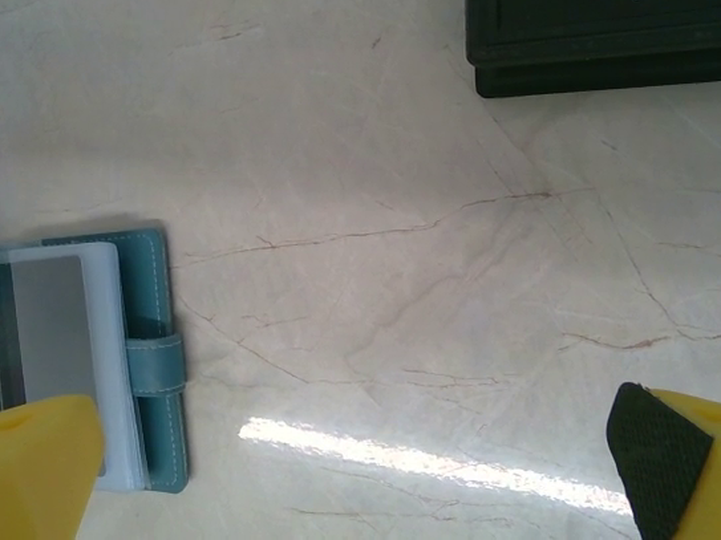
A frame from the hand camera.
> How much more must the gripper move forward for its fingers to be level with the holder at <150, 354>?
Something like 3.4 inches.
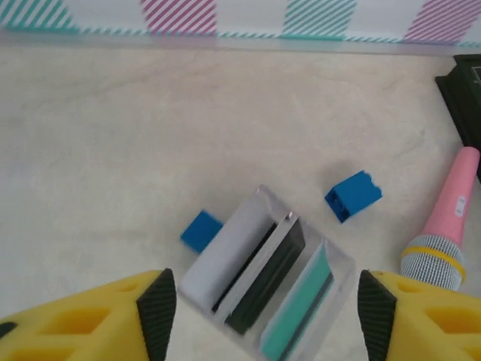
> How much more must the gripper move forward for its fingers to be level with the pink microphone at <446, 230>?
Something like 6.8 inches.
